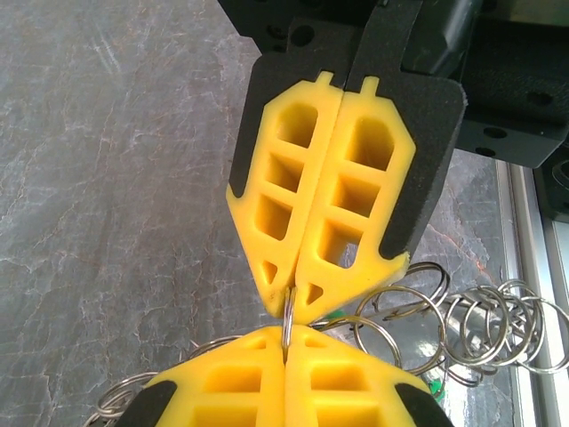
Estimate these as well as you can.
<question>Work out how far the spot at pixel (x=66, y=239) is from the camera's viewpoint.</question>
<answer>roughly 27.6 cm</answer>
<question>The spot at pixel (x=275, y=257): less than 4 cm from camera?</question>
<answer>no</answer>
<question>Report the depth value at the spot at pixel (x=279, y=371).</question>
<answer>roughly 6.8 cm</answer>
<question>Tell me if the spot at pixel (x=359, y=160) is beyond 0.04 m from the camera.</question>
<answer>yes</answer>
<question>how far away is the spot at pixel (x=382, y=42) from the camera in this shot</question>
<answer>roughly 7.4 cm</answer>
